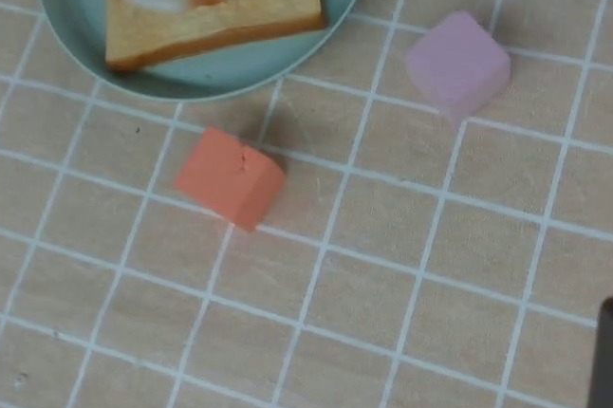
Operator: Cutting a strip off one side of this photo to lose the toast but keep the pink cube at (456, 61), which side should I cut, right or left?
Robot: Left.
Operator: Making a two-panel strip of the toast and the pink cube at (456, 61) arranged as they are in the photo, which panel goes on the right, the toast or the pink cube at (456, 61)?
Robot: The pink cube.
Operator: Compared with the toast, does the orange-red cube at (229, 177) have more room between it and the photo's top edge?
Robot: Yes.
